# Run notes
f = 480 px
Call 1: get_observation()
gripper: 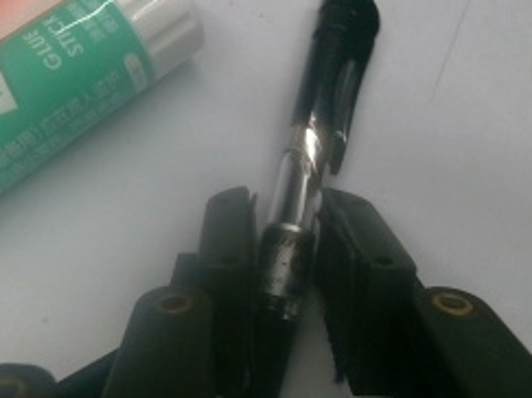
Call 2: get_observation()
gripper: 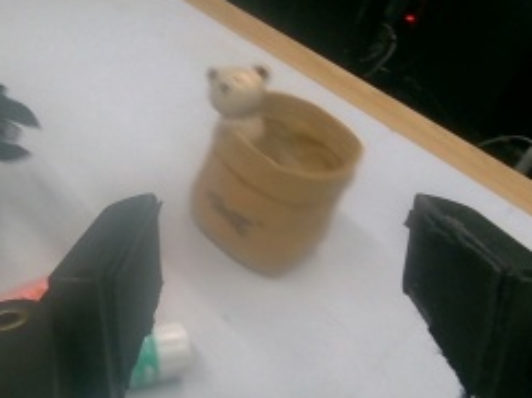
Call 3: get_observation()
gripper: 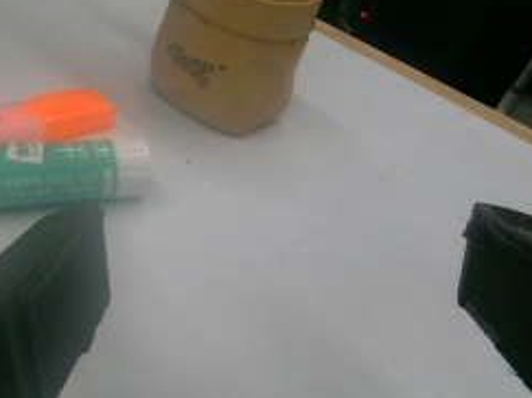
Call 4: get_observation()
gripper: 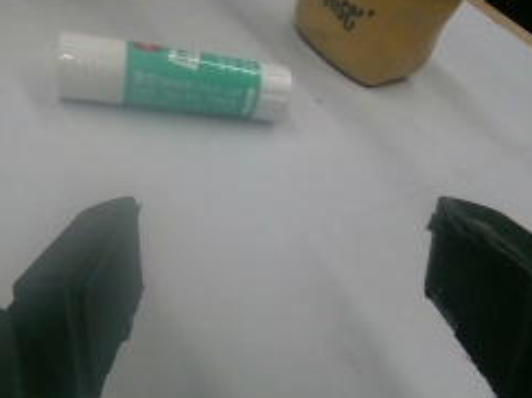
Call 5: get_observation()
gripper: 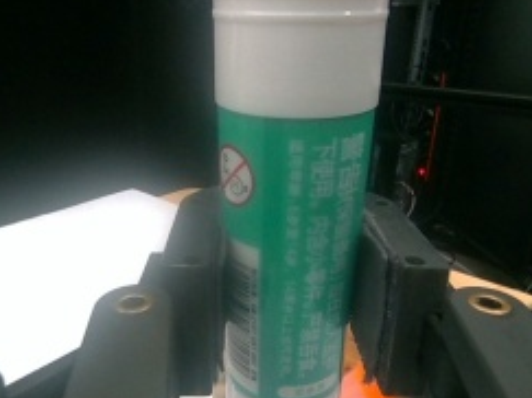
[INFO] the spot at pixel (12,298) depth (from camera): 13.6 inches.
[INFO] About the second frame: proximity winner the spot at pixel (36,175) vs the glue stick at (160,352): The glue stick at (160,352).
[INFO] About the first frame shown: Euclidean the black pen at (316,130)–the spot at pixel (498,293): 2.3 inches.
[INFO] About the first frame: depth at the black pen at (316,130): 4.1 inches.
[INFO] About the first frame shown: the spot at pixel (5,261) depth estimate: 4.1 inches.
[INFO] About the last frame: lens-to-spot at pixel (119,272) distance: 15.3 inches.
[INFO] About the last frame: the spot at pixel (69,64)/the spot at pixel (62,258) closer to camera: The spot at pixel (62,258).
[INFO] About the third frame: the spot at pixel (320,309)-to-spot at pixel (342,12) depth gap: 67.2 inches.
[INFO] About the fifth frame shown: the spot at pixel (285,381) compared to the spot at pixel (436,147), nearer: The spot at pixel (285,381).
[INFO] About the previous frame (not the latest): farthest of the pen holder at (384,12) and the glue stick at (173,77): The pen holder.
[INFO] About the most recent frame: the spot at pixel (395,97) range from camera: 43.5 inches.
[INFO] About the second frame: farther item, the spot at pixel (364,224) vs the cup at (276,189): The spot at pixel (364,224).
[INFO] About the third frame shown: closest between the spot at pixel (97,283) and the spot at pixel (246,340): The spot at pixel (97,283).
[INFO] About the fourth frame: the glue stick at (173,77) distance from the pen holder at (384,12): 4.8 inches.
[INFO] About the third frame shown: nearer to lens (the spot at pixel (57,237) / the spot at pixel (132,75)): The spot at pixel (57,237).
